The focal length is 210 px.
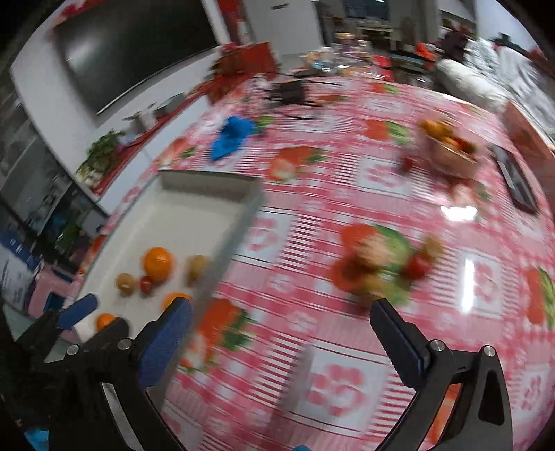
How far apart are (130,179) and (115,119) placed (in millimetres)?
596

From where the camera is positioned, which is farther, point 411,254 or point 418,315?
point 411,254

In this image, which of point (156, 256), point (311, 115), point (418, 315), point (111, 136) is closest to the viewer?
point (418, 315)

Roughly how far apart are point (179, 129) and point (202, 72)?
1071 mm

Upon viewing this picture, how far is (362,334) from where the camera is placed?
151 mm

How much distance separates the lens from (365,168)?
0.823 ft

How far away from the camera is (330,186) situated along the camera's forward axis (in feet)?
0.804

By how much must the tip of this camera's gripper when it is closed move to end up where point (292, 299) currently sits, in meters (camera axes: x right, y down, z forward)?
(0.010, 0.018, 0.052)

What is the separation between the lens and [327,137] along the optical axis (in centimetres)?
30.3

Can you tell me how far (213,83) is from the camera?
70.63 inches

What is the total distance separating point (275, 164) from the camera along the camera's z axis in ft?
0.955

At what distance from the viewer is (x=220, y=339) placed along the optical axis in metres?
0.173

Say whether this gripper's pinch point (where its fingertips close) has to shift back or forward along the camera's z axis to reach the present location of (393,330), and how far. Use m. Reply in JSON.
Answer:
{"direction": "back", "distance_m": 0.050}

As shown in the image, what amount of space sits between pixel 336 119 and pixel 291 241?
260 millimetres

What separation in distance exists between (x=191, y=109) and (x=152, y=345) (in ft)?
7.014

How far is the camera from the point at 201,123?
395 millimetres

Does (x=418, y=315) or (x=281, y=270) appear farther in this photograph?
(x=281, y=270)

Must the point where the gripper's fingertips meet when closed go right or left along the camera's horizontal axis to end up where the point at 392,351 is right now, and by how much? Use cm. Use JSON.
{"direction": "right", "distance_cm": 5.1}

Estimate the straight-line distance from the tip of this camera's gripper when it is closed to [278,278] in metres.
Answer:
0.067

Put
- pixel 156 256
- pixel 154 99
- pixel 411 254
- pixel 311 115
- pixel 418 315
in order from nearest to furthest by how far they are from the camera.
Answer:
pixel 418 315 < pixel 411 254 < pixel 156 256 < pixel 311 115 < pixel 154 99

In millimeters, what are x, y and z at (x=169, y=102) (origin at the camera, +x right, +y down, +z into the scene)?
(-991, -1212, 1456)

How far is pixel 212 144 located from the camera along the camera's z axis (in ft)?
1.118

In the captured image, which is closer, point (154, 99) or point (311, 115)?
point (311, 115)

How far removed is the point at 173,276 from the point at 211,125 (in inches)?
13.93

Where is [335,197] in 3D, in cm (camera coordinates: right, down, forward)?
(6.4, -4.5, 23.5)

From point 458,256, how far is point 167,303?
0.931ft

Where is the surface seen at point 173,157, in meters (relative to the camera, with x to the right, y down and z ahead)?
(-0.204, -0.154, 0.356)
